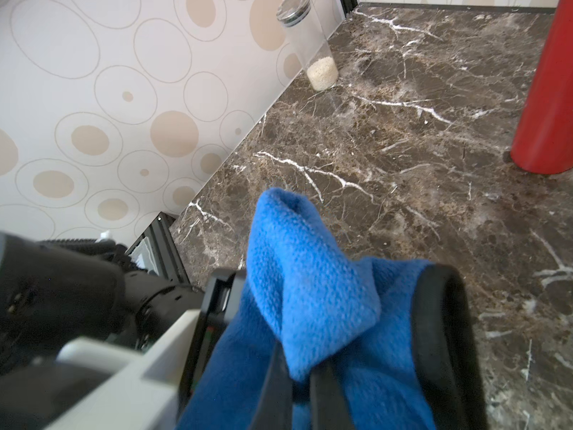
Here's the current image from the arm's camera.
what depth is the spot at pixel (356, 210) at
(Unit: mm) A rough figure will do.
371 mm
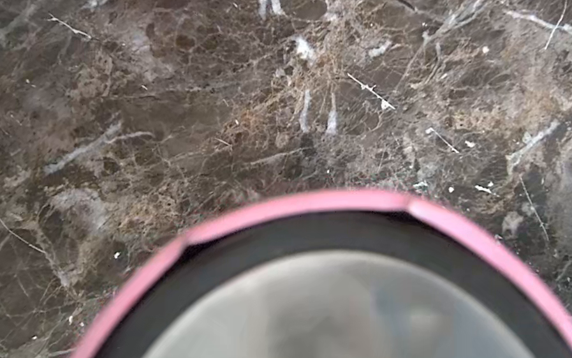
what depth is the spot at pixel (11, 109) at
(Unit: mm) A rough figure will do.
252 mm
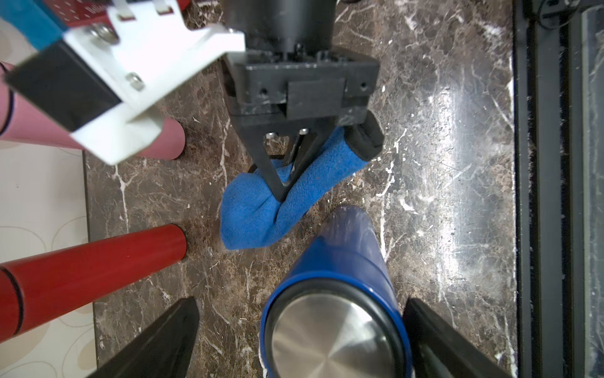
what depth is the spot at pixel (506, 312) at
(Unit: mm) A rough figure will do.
258 mm
